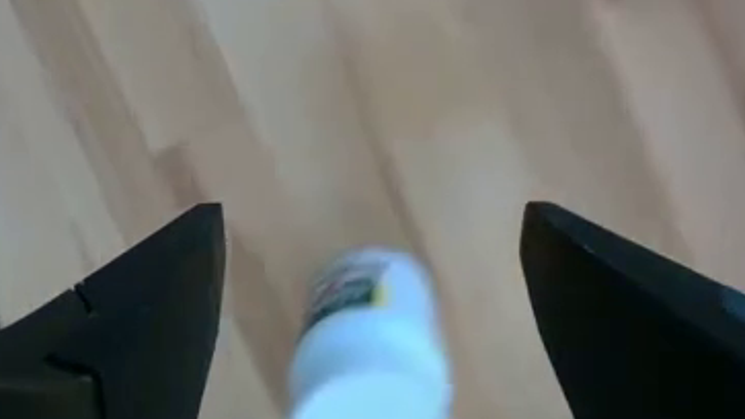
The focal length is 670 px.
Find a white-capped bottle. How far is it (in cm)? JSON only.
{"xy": [368, 374], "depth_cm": 17.6}
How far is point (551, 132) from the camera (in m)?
0.250
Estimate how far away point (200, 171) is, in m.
0.267
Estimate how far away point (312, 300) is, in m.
0.246
